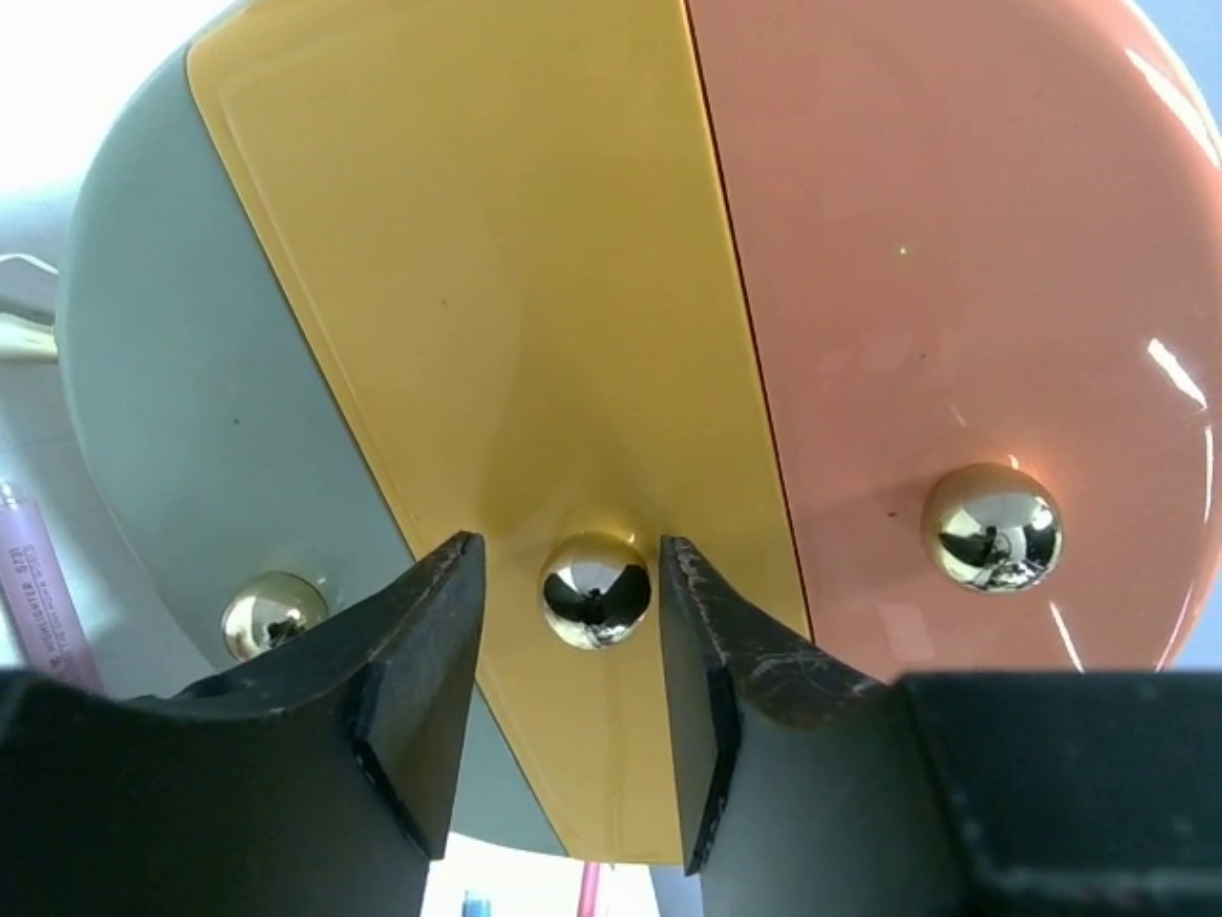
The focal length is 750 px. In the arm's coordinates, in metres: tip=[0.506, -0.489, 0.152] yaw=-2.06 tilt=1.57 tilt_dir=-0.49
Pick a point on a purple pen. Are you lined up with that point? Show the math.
Purple pen: pixel (41, 606)
Where the gripper would land if it went straight down: (569, 550)
Offset right in the image: about -0.011 m
Offset up in the image: about 0.003 m
Image right, in the arm's axes = (cos(yaw), sin(yaw)) = (cos(-2.06), sin(-2.06)) = (-0.470, -0.883)
Image up, in the arm's axes = (-sin(yaw), cos(yaw)) = (0.883, -0.470)
Move = offset right * image right + offset up * image up = -0.011 * (-0.470, -0.883) + 0.003 * (0.883, -0.470) = (0.008, 0.008) m
New position = tip + move = (0.506, -0.489) + (0.008, 0.008) = (0.514, -0.481) m
Distance to move = sqrt(0.008^2 + 0.008^2) = 0.011 m
Lined up (within 0.02 m)? 0.011 < 0.02, so yes
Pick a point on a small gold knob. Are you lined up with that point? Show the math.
Small gold knob: pixel (990, 520)
Where the gripper would land if it went straight down: (569, 550)
Offset right in the image: about 0.004 m
Offset up in the image: about -0.008 m (as if seen from straight overhead; perspective puts the point's pixel above the landing spot)
Image right, in the arm's axes = (cos(yaw), sin(yaw)) = (cos(-2.06), sin(-2.06)) = (-0.470, -0.883)
Image up, in the arm's axes = (-sin(yaw), cos(yaw)) = (0.883, -0.470)
Move = offset right * image right + offset up * image up = 0.004 * (-0.470, -0.883) + (-0.008) * (0.883, -0.470) = (-0.009, 0.000) m
New position = tip + move = (0.506, -0.489) + (-0.009, 0.000) = (0.497, -0.489) m
Distance to move = sqrt((-0.009)^2 + 0.000^2) = 0.009 m
Lined up (within 0.02 m)? 0.009 < 0.02, so yes
